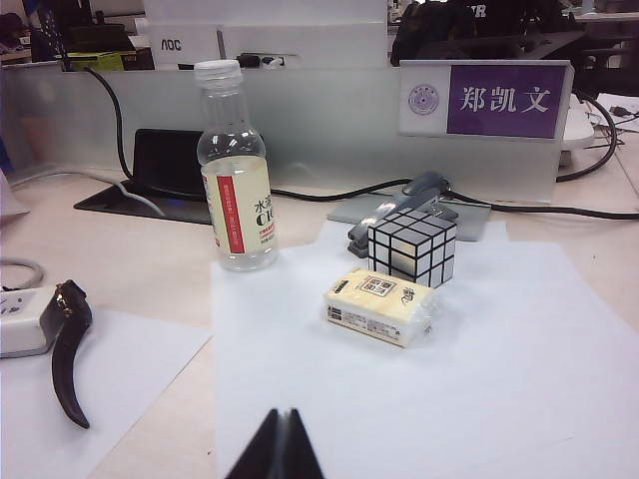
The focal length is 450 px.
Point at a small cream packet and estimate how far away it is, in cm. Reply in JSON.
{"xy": [381, 306], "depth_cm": 35.6}
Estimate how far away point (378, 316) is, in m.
0.354
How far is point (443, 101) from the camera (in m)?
0.545
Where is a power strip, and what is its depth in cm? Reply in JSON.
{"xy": [19, 316], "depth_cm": 36.7}
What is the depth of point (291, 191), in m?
0.664
